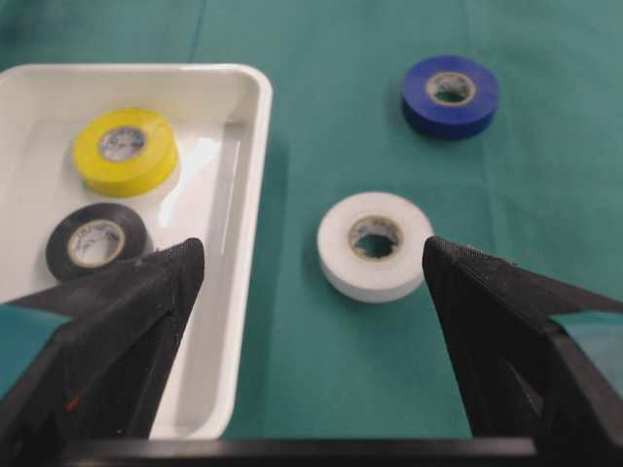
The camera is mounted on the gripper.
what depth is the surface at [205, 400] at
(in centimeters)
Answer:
~37.1 cm
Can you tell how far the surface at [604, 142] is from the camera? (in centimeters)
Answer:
~46.6 cm
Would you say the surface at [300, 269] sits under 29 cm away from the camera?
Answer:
no
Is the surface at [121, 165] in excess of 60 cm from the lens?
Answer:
no
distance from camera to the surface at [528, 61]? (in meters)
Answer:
~0.518 m
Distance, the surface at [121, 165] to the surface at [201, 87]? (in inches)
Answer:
~3.5 in
